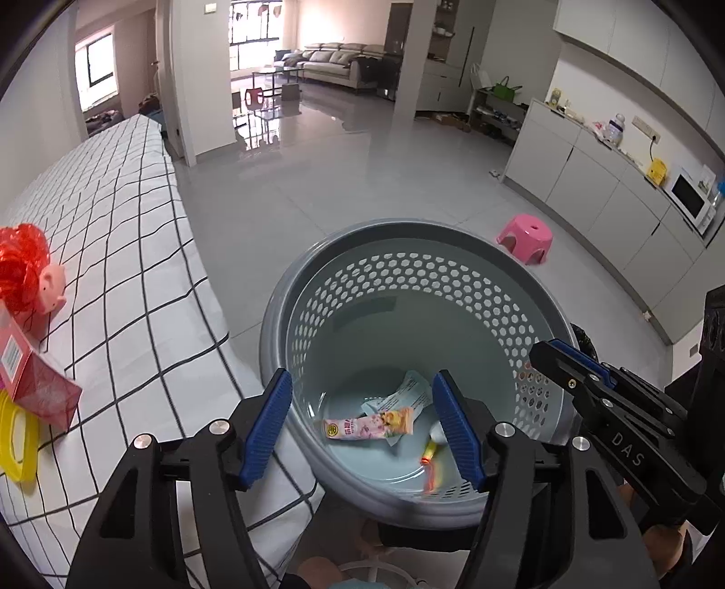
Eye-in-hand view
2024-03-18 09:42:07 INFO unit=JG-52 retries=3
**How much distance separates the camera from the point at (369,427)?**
33.4 cm

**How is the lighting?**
Bright, with daylight from windows

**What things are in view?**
A grey perforated basket with wrappers in it, a checked cloth, a pink stool, cabinets, a microwave, a sofa and a black gripper with blue pads.

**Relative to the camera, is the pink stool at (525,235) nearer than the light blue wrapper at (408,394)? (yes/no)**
no

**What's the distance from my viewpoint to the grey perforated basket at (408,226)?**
26.2 cm

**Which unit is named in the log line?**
JG-52

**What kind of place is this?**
A home interior

